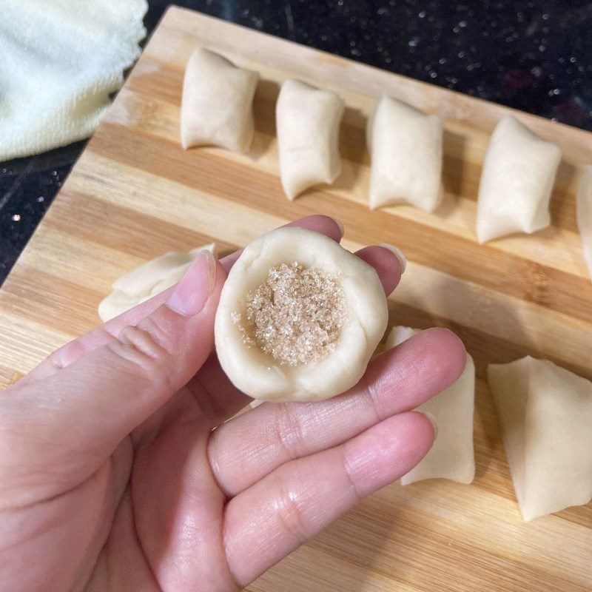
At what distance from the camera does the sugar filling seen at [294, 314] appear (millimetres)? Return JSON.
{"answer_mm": 217}
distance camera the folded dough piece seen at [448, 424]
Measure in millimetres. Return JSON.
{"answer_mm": 268}
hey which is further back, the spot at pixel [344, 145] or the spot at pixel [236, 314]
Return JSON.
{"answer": "spot at pixel [344, 145]"}
